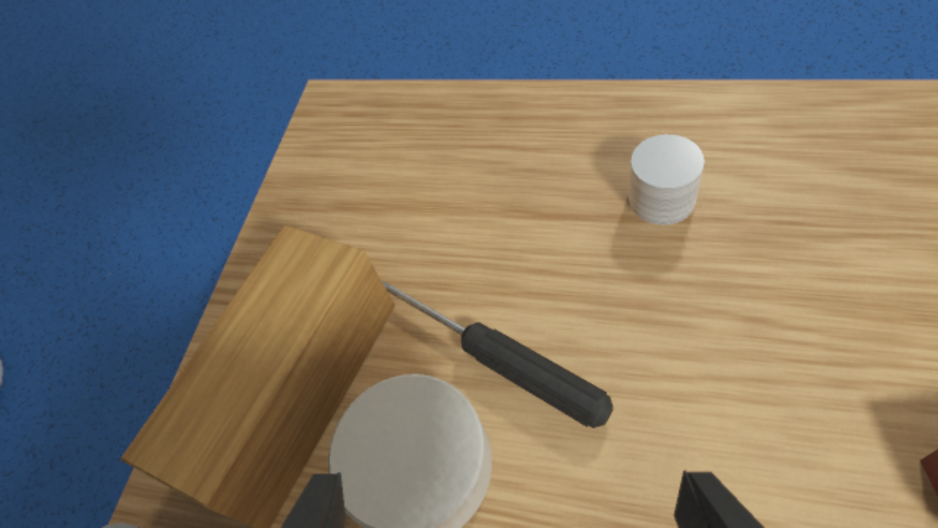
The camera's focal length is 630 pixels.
how far left or right do the fingers have to go to be in line with the surface at column 872, row 27
I need it in inches. Format: JSON Use signs: + is right.
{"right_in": 8}
Which one is the hand closer to, the cylinder @ column 664, row 179 or the cylinder @ column 411, row 455? Format: JSON
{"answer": "cylinder @ column 411, row 455"}
Which way to the block @ column 266, row 379 from the tool tip, left or right? Format: JSON
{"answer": "left"}
gripper axis vs the screwdriver: inside 1.5 inches? Format: JSON
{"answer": false}
In the left-right direction, how far is the surface at column 257, row 244 from the fingers? I need it in inches. Format: JSON Count right as positive.
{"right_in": -4}
Project the fingertip-to-screwdriver vector onto the approach axis: how long is it? I need it in inches. Format: JSON
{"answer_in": 5}
